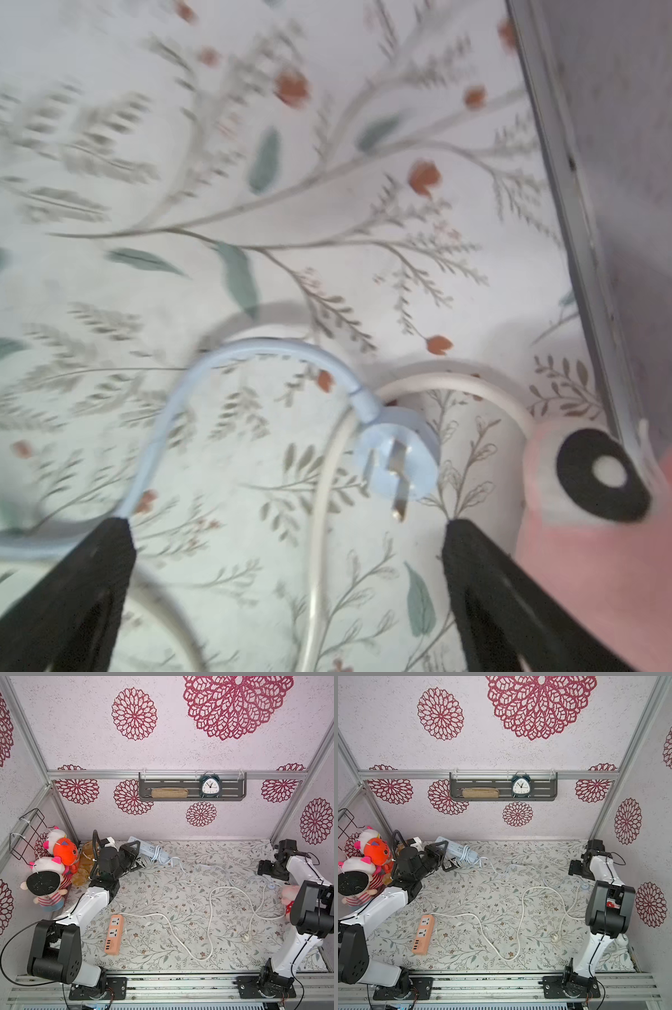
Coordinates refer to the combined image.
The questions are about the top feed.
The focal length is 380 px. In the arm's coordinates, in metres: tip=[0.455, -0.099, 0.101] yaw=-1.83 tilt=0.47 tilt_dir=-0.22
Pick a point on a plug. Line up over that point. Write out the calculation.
Plug: at (393, 466)
Where the gripper would land: (292, 440)
Error right in the picture ≈ 0.044 m
Error up in the picture ≈ -0.004 m
Picture right, in the arm's axes = (cos(yaw), sin(yaw)) = (cos(-1.83), sin(-1.83)) = (-0.256, -0.967)
Picture up, in the arm's axes = (-sin(yaw), cos(yaw)) = (0.967, -0.256)
Move = error right × picture right + error up × picture up = 0.044 × (-0.256, -0.967) + (-0.004) × (0.967, -0.256) = (-0.015, -0.042) m
Goal = tip + move = (0.455, -0.099) + (-0.015, -0.042) = (0.440, -0.141) m
Distance to move = √((-0.015)² + (-0.042)²) = 0.045 m
Lined up before moving (within 0.02 m)? 0.045 ≥ 0.02, so no
